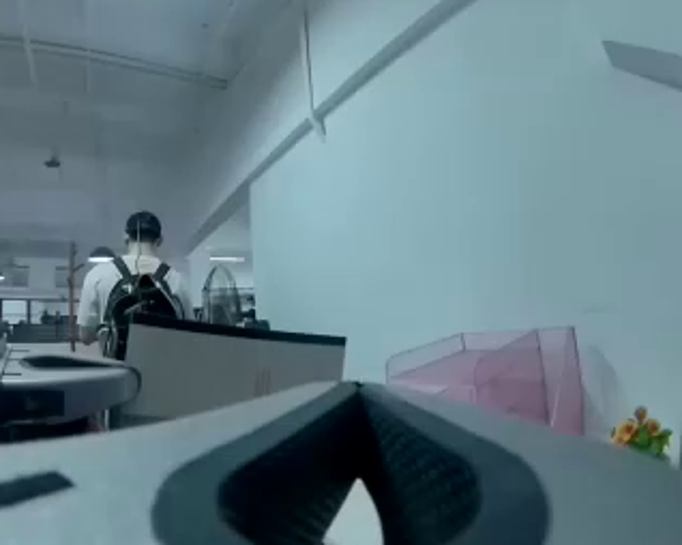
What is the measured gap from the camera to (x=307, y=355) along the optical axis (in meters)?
0.274

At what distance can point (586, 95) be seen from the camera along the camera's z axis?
0.592 metres

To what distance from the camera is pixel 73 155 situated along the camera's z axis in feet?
11.639

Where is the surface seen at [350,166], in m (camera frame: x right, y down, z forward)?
(0.038, -0.463, 1.362)

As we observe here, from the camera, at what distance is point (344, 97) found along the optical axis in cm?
137.6

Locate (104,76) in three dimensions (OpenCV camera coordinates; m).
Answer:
(-2.341, -1.796, 2.427)

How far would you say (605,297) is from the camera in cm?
61.2

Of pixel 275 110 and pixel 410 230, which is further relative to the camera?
pixel 275 110

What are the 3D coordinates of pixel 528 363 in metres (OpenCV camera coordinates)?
(0.410, 0.212, 0.647)

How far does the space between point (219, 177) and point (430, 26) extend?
2321 mm

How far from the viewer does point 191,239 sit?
3.817 metres

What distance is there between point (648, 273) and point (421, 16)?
1072 millimetres

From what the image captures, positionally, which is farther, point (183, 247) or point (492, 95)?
point (183, 247)

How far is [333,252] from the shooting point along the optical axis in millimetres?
1491

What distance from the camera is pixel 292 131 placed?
5.467 feet

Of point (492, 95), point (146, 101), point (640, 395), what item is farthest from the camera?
point (146, 101)

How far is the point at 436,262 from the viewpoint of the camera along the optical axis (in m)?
1.019

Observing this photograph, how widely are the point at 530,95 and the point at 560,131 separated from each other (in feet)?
0.468

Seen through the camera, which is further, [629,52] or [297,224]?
[297,224]

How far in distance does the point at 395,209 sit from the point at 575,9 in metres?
0.858

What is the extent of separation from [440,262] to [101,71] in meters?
3.453

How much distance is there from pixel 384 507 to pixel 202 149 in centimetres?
386.1

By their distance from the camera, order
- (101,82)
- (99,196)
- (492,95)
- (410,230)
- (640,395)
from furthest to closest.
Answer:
1. (99,196)
2. (101,82)
3. (410,230)
4. (492,95)
5. (640,395)
